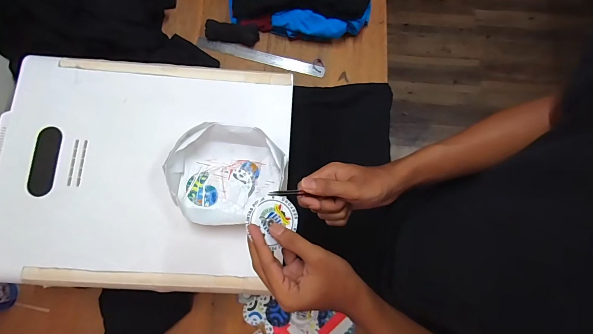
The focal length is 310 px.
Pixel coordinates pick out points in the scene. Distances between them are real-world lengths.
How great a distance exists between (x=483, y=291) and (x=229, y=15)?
769 mm

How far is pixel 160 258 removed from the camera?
52.2 cm

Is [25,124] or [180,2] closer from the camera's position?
[25,124]

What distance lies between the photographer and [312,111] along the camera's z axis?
706 mm

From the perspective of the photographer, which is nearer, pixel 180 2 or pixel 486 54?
pixel 180 2

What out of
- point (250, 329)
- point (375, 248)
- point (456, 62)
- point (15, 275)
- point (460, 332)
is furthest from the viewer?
point (456, 62)

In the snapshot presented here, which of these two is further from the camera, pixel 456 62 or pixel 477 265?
pixel 456 62

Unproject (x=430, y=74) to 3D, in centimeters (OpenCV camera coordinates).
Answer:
(69.9, -48.3, 163.7)

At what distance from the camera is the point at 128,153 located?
0.55 meters

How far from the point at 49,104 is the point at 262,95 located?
1.247ft

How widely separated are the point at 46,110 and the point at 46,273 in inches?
11.03

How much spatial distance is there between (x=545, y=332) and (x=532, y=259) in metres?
0.08

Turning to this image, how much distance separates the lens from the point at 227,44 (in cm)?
77.9

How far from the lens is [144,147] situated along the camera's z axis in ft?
1.82

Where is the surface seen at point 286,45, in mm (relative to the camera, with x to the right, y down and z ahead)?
(-25, -306, 789)

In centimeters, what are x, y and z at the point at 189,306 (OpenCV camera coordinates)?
(-22.5, 29.3, 66.0)

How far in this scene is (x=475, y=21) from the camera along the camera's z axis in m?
1.73

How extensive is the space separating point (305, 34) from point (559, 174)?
586 mm

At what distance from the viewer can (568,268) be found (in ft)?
1.21

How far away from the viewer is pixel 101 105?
0.56m

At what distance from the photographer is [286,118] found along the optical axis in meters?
0.58

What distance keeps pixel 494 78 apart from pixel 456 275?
5.276 feet

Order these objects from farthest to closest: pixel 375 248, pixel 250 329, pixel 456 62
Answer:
pixel 456 62
pixel 375 248
pixel 250 329
